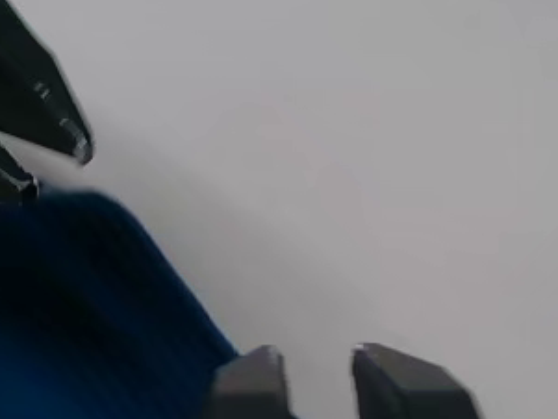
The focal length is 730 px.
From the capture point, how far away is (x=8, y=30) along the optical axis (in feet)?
0.518

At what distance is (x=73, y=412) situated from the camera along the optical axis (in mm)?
148

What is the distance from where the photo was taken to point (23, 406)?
5.90 inches

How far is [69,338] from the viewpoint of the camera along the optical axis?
16.2 centimetres

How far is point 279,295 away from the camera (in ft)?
0.615

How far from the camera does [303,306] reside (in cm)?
18.5

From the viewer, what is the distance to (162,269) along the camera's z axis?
0.179 metres

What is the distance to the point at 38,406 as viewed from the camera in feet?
0.491
